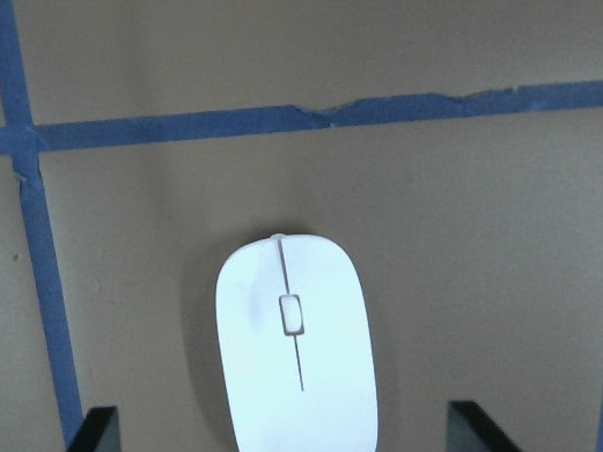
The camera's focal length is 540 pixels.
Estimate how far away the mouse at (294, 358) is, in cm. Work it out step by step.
True size ≈ 5.6 cm
Opposite edges: (223, 369), (370, 348)
Apparent size = √((370 - 223)² + (369 - 348)²) = 148 px
Distance = focal length · true size / apparent size = 540 · 5.6 / 148 = 20.4 cm
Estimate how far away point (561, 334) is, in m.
0.228
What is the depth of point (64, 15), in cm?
18.9
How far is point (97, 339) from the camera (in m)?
0.222
